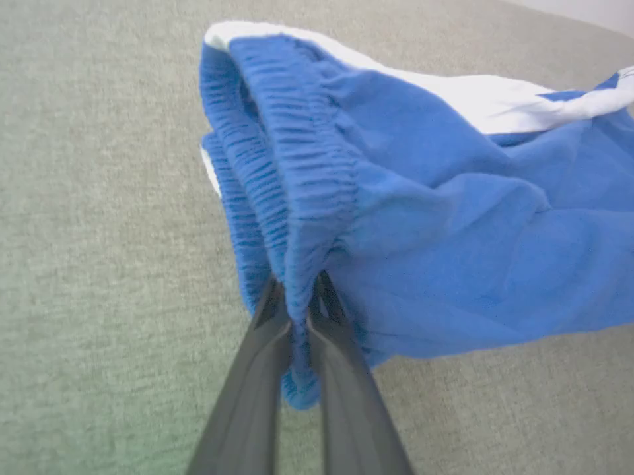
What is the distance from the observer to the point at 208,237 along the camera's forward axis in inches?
4.93

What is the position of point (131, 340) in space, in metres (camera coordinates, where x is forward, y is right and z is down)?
(0.106, -0.061, 0.034)

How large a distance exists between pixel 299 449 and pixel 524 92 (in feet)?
0.760

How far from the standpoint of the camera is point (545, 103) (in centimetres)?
19.3

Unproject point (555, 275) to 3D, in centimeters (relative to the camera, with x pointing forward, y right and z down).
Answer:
(13.6, 9.8, 1.6)

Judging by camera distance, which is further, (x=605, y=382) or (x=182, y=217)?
(x=605, y=382)

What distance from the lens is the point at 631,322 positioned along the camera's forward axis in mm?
174

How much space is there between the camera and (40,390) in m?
0.096

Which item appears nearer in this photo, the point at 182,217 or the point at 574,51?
the point at 182,217

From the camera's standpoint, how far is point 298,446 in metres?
0.110

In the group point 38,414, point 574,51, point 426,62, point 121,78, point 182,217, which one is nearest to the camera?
point 38,414

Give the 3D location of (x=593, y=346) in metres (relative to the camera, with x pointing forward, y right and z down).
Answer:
(0.161, 0.137, 0.054)

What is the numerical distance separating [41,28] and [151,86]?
0.073 metres

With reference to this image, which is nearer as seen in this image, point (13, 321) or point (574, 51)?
point (13, 321)

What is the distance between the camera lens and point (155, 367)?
0.106m

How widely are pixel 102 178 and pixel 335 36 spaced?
16.5cm

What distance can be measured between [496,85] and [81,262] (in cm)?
23.7

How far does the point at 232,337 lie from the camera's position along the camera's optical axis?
11.5 cm

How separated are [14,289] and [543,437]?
0.210 metres

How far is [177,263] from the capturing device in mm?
119

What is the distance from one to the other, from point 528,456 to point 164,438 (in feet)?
0.463

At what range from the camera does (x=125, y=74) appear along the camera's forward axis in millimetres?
151

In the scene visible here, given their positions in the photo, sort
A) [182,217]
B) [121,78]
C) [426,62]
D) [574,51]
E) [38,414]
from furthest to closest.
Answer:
[574,51], [426,62], [121,78], [182,217], [38,414]
